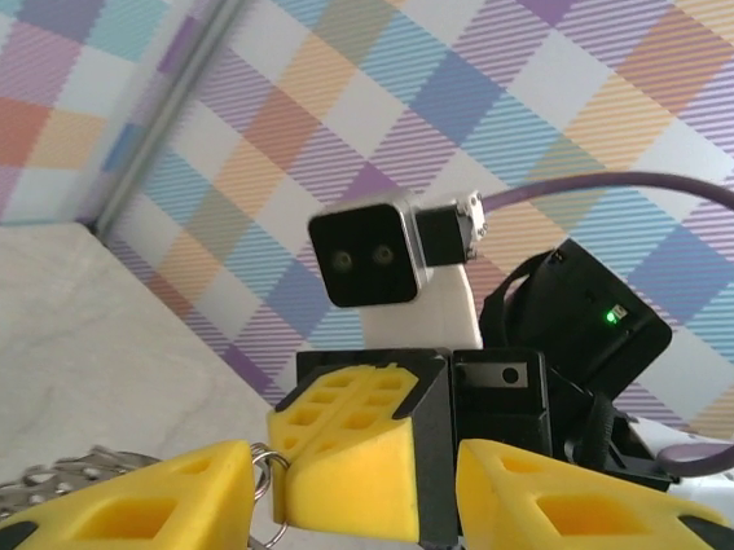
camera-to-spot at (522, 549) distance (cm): 6.2
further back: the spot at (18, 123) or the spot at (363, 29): spot at (363, 29)
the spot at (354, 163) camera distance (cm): 70.6
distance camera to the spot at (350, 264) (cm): 20.2
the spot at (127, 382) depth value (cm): 56.6
